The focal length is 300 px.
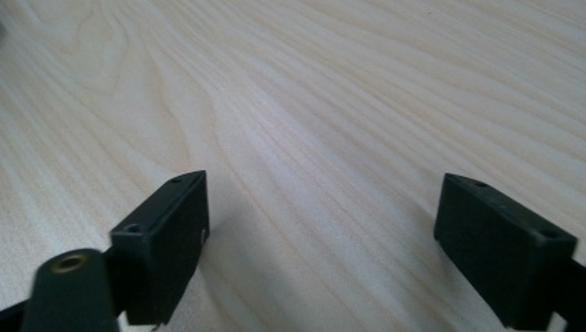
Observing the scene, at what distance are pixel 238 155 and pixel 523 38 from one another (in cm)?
15.7

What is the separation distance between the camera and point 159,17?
16.2cm

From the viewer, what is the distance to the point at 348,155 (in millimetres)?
119

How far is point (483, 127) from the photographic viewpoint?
126 mm

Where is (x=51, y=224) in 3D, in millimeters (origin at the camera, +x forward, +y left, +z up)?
(105, 85, -21)

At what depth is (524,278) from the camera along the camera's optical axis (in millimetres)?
61

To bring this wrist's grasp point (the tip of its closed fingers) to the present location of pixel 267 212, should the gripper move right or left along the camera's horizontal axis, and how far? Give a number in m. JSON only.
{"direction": "left", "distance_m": 0.018}

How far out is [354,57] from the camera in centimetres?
14.6

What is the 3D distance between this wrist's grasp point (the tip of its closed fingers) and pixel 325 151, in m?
0.015

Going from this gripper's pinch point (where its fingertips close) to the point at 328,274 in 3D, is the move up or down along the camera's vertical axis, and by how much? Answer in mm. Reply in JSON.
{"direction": "down", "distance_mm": 29}

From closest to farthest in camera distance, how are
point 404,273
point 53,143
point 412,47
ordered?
point 404,273 < point 53,143 < point 412,47

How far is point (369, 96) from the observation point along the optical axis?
13.4 cm

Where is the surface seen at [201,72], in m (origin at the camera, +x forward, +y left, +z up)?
(0.141, 0.043, 0.044)

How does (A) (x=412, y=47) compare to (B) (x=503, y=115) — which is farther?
(A) (x=412, y=47)

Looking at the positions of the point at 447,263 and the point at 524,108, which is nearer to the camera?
the point at 447,263

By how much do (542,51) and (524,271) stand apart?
141 mm

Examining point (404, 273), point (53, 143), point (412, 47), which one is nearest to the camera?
point (404, 273)

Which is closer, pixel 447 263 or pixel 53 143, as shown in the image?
pixel 447 263

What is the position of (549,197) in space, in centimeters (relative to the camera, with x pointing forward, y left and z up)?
(11.0, -9.5, -1.2)

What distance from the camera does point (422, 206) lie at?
0.108 meters

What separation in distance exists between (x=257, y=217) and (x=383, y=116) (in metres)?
0.068

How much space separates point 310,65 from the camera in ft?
0.470

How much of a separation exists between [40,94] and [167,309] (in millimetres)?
128

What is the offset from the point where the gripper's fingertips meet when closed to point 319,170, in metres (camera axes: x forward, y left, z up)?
(0.004, -0.002, 0.005)

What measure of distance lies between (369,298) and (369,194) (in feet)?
0.117

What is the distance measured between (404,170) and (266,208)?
5.5 centimetres

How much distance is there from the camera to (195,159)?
4.65 inches
